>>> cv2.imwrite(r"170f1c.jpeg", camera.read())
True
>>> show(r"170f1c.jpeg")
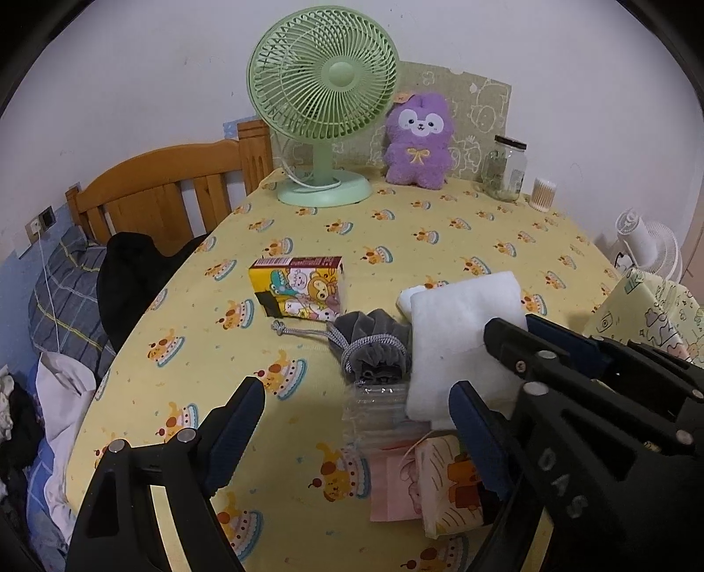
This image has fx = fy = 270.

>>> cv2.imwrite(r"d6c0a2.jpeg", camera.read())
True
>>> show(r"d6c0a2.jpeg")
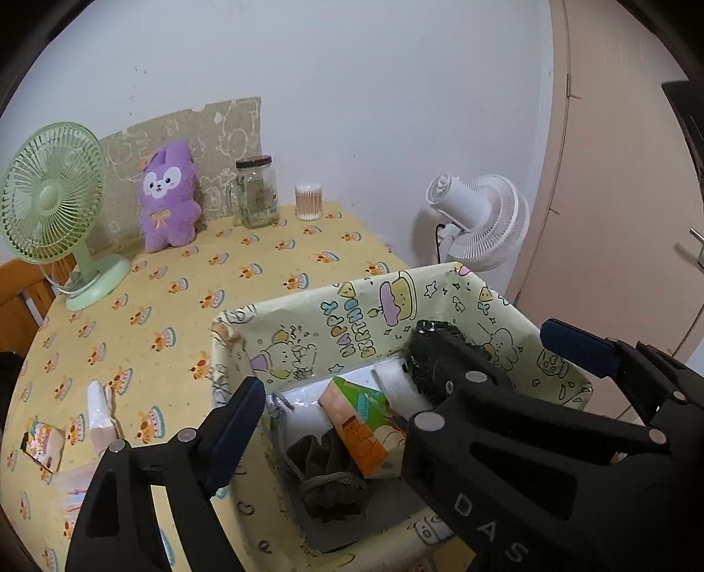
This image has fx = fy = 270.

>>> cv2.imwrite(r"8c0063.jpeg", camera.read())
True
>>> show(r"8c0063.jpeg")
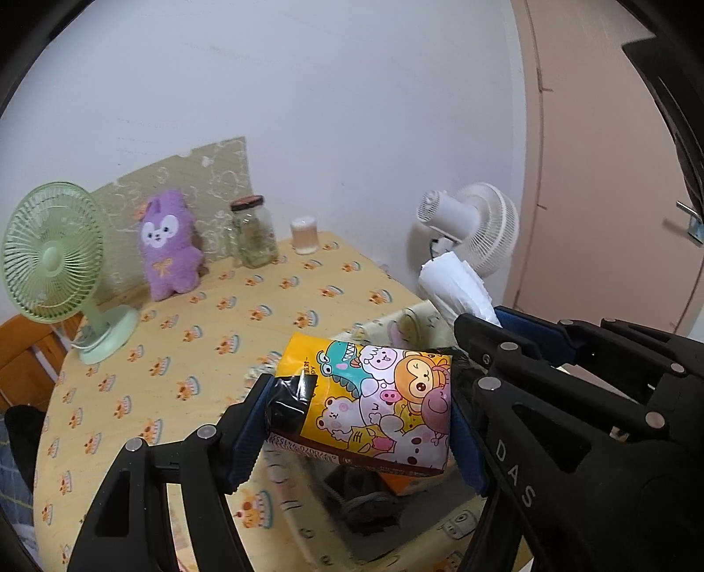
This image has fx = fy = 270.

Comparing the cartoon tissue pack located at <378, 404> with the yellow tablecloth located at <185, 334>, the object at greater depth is the yellow tablecloth.
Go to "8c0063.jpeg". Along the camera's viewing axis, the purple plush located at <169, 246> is 16.9 inches out.
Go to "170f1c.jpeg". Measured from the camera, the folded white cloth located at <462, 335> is 5.4 inches away.
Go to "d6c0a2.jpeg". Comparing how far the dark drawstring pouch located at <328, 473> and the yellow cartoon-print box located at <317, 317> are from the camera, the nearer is the dark drawstring pouch.
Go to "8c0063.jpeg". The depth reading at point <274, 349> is 13.1 inches.
